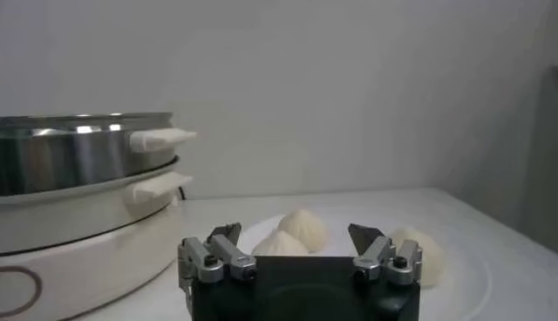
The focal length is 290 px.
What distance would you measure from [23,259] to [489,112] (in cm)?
85.4

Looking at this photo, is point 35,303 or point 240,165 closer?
point 35,303

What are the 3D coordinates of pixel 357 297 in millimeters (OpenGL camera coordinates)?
(36, -64, -135)

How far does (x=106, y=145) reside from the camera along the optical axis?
0.291 meters

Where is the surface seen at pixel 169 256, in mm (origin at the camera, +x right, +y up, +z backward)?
(-157, -131, -396)

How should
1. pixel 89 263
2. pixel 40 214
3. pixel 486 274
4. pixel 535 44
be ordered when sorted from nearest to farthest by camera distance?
pixel 40 214, pixel 89 263, pixel 486 274, pixel 535 44

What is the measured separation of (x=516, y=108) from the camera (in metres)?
0.658

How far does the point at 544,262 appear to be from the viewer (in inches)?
16.00

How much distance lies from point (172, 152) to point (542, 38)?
0.798 meters

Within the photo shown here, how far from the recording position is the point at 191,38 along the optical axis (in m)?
0.632

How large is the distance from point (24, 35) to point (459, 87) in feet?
3.282

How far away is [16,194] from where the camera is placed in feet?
0.829

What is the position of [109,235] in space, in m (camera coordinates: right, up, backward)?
(-0.191, -0.082, -0.312)

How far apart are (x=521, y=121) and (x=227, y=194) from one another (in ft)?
2.374

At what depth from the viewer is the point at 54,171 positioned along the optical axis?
265 millimetres

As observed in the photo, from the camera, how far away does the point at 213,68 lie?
64.1cm

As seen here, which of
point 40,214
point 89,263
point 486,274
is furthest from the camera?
point 486,274

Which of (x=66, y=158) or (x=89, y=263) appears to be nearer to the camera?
(x=66, y=158)

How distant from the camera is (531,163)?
2.258 ft

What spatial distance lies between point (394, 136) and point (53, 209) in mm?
632

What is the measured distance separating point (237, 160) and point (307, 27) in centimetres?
33.8

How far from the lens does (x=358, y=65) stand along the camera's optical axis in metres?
0.625

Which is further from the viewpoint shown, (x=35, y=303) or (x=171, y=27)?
(x=171, y=27)
